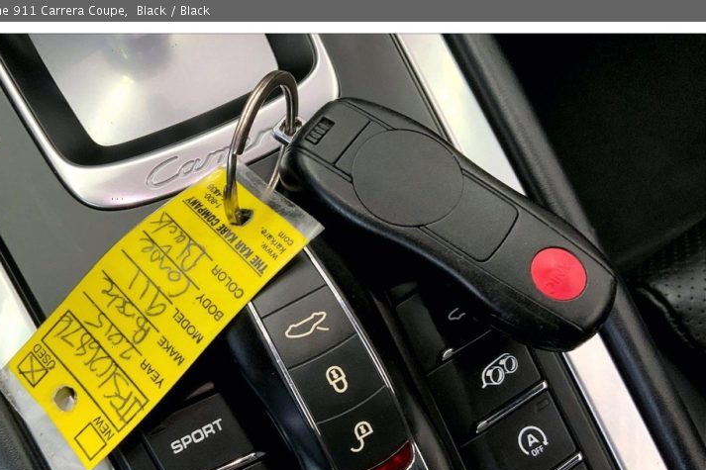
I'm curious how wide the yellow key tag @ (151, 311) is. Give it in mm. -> Something like 29 millimeters.
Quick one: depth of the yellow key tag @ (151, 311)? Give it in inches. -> It's about 9.0 inches away.
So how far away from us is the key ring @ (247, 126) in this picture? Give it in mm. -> Roughly 224 millimeters from the viewpoint.
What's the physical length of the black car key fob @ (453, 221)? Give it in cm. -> It's about 7.4 centimeters long.
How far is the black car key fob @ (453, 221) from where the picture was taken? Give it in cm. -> 22.6 centimeters.
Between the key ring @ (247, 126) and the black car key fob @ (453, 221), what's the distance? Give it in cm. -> I get 4.7 centimeters.
